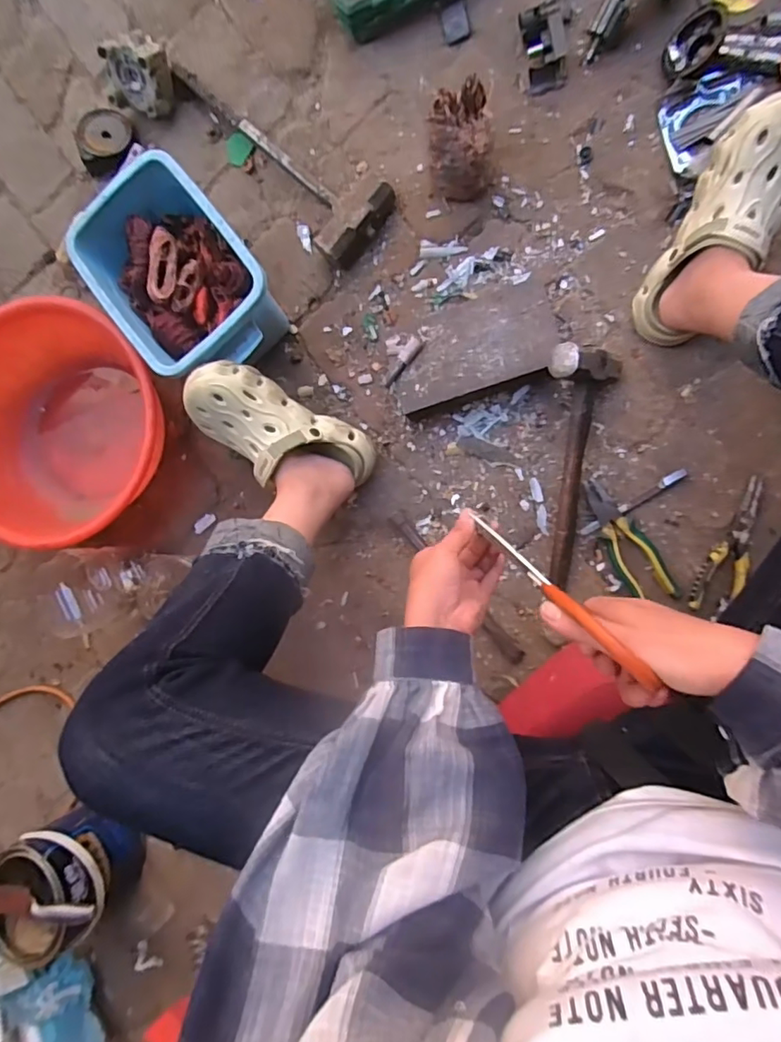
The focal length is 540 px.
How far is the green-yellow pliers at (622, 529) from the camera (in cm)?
73.9
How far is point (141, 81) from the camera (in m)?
0.816
